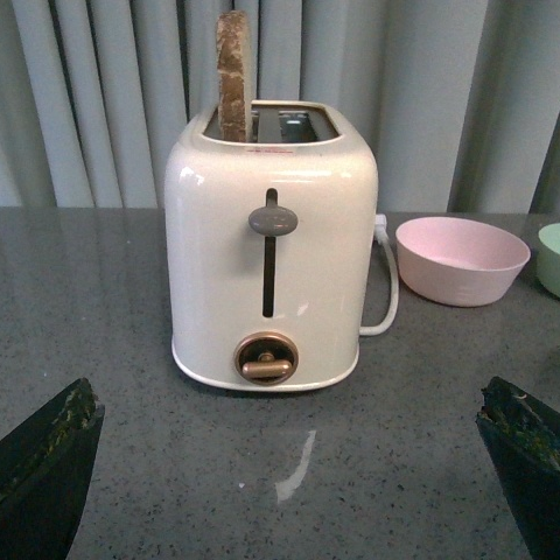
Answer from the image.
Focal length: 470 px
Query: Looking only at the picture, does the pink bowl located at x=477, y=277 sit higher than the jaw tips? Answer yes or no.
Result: Yes.
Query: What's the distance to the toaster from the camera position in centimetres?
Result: 22.2
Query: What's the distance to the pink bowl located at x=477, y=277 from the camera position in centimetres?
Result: 38.6
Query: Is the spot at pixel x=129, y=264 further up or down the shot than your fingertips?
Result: Up.
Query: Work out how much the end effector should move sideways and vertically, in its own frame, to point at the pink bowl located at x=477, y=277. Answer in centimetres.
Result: right by 19.0; down by 11.6
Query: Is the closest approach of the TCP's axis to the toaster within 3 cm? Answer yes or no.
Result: Yes.
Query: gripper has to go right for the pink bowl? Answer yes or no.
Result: Yes.
